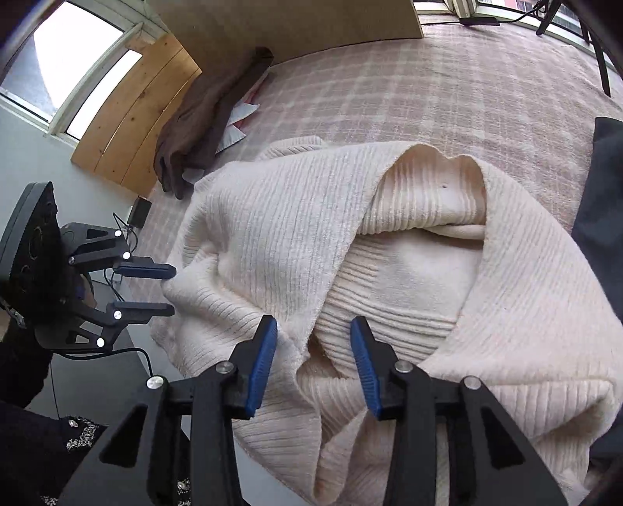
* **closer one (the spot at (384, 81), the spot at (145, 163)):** the spot at (384, 81)
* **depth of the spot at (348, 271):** 11.7 centimetres
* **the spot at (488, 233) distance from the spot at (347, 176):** 7.7 centimetres
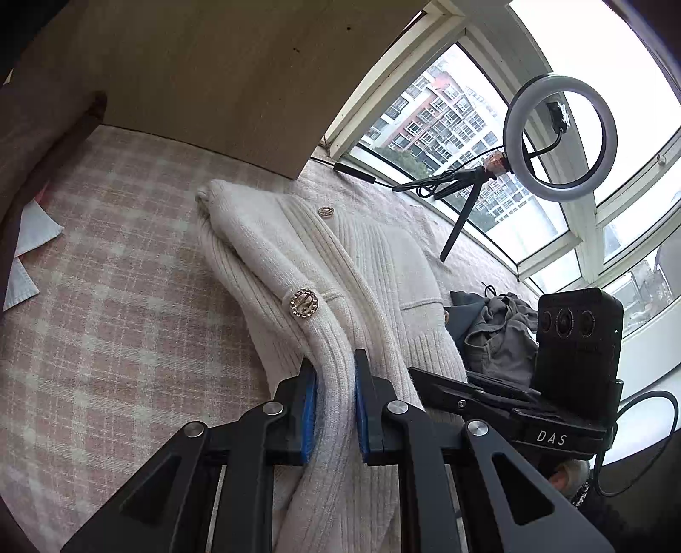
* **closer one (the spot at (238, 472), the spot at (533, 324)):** the spot at (238, 472)
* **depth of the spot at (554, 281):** 104.6 centimetres
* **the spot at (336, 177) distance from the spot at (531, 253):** 90.1 centimetres
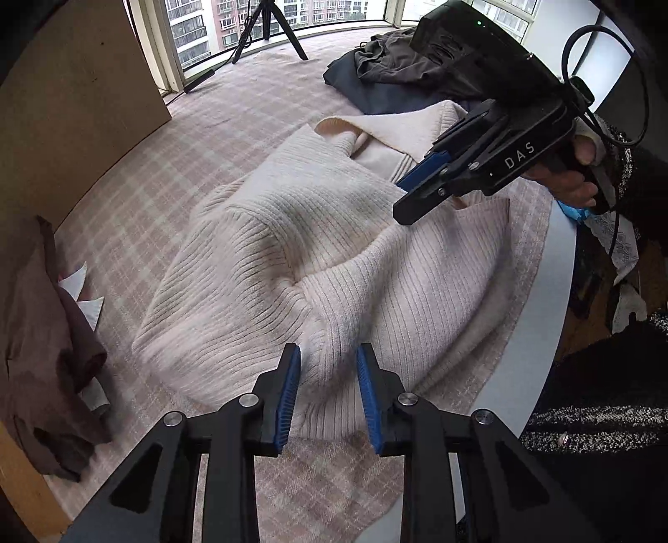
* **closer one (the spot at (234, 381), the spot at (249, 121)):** the spot at (234, 381)
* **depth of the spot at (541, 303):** 21.2 centimetres
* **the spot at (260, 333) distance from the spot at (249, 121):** 31.0 centimetres
